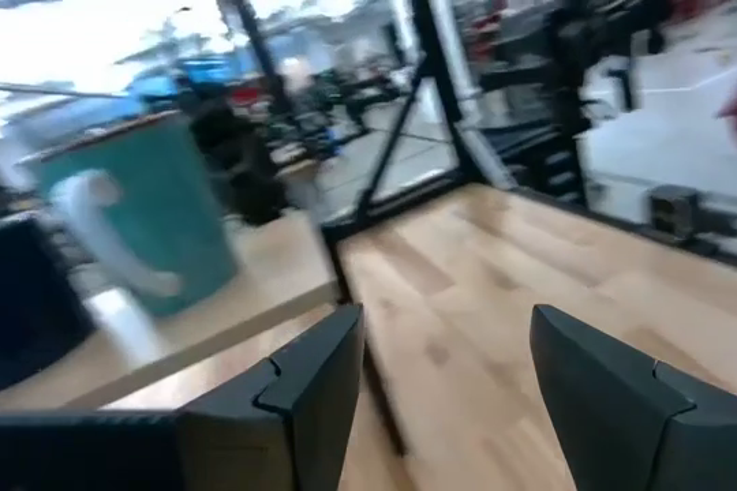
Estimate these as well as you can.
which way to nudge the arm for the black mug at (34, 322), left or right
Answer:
left
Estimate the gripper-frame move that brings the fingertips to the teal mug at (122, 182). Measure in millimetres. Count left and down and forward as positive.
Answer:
(182, -5, 157)
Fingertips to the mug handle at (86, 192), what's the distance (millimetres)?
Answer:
232
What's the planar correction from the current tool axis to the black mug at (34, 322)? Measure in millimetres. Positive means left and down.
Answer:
(250, 82)
